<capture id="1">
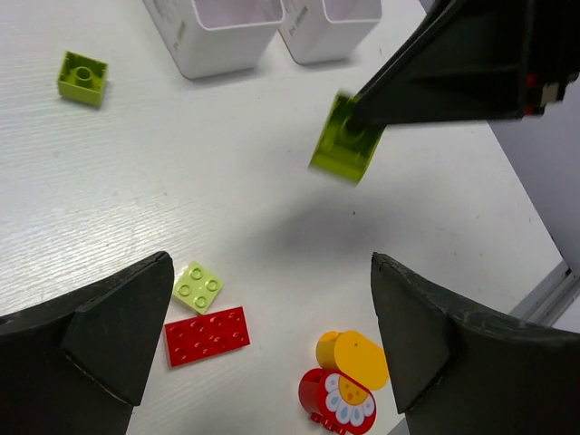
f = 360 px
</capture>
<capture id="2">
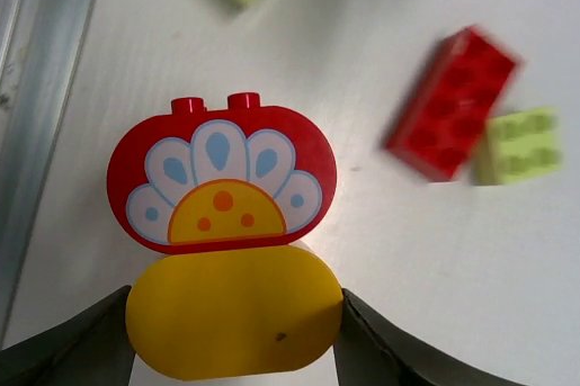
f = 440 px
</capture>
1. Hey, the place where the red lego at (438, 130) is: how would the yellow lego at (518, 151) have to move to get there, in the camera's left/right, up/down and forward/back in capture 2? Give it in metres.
0.041 meters left, then 0.008 meters up, then 0.007 meters back
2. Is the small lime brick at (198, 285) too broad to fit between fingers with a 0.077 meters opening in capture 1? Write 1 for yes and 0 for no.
0
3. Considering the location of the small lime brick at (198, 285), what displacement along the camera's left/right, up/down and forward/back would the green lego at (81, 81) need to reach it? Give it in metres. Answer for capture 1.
0.097 meters right, then 0.167 meters down, then 0.006 meters back
